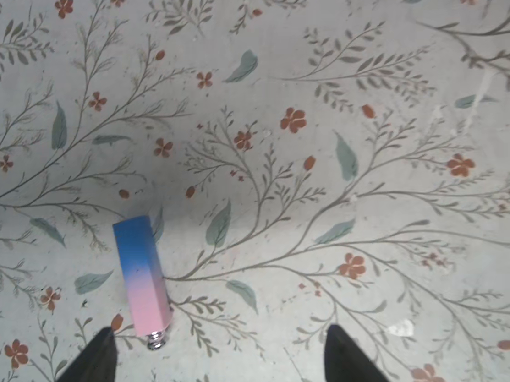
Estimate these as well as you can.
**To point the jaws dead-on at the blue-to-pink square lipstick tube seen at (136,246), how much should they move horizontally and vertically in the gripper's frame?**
2.0 in left, 1.7 in down

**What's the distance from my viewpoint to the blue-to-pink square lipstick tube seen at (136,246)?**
Around 7.8 in

